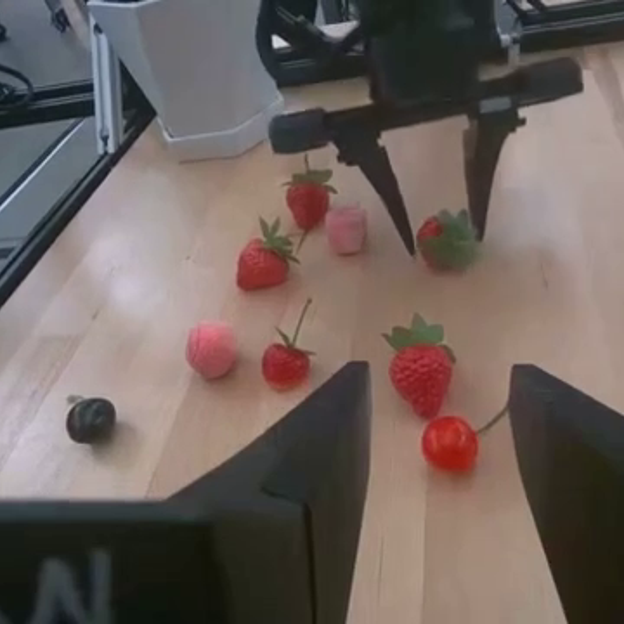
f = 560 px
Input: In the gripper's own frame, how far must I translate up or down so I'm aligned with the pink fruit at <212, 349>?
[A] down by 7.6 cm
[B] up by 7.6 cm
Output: [A] down by 7.6 cm
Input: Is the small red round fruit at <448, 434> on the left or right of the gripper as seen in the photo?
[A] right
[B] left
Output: [A] right
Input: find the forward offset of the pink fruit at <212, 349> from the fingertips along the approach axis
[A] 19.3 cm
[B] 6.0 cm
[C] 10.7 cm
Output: [A] 19.3 cm
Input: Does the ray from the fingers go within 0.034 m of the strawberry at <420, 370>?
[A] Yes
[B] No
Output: [B] No
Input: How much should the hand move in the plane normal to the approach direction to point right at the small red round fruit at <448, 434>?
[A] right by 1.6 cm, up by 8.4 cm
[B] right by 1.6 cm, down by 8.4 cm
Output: [B] right by 1.6 cm, down by 8.4 cm
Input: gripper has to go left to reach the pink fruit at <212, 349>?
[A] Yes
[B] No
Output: [A] Yes
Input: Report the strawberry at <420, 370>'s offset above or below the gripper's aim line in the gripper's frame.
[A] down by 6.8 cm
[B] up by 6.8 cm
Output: [A] down by 6.8 cm
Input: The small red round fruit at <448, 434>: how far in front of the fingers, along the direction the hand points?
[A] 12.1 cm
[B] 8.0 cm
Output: [A] 12.1 cm
